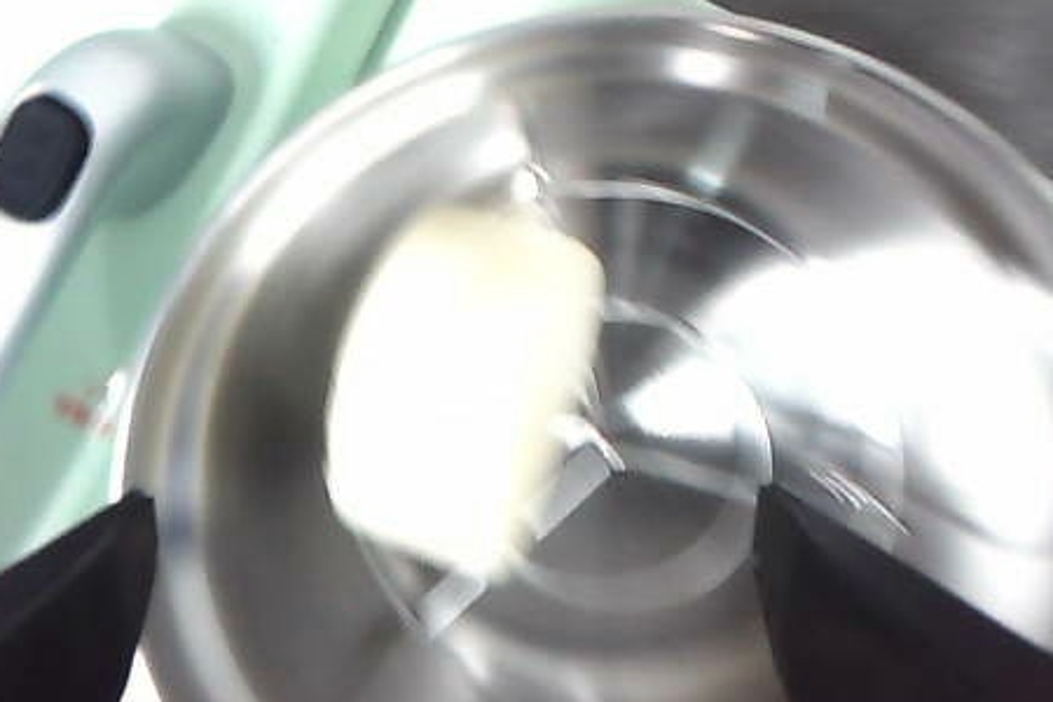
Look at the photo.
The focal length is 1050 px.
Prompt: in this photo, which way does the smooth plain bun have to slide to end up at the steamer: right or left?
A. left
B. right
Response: B.

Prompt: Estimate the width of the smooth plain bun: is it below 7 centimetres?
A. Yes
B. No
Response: A.

